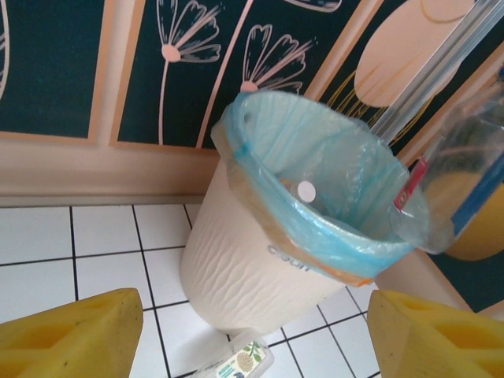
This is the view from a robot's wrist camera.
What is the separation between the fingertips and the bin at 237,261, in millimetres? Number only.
278
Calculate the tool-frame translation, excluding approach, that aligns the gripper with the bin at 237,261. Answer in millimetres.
left 18, down 165
